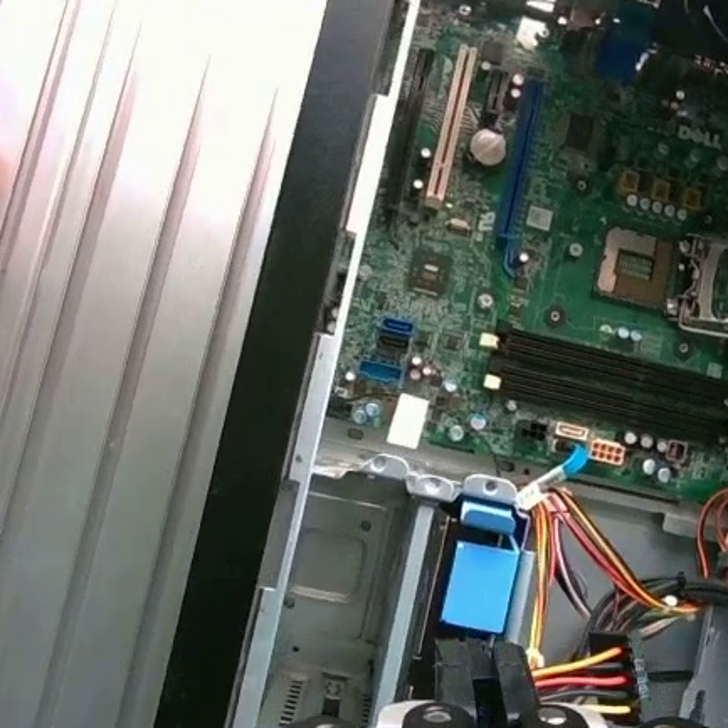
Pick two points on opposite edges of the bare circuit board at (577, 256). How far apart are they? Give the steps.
Real size ≈ 22.1 cm
Endpoints: (528, 464), (619, 81)
Apparent size = sqrt((619 - 528)^2 + (464 - 81)^2) = 394 px
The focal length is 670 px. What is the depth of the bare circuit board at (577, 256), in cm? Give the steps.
Depth = focal length * real size / apparent size = 670 * 22.1 / 394 = 37.6 cm
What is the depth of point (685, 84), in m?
0.37
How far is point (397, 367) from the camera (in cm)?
34.8
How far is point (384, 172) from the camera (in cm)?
35.5
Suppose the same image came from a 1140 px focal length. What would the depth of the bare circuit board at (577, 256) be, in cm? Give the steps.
Depth = focal length * real size / apparent size = 1140 * 22.1 / 394 = 63.9 cm
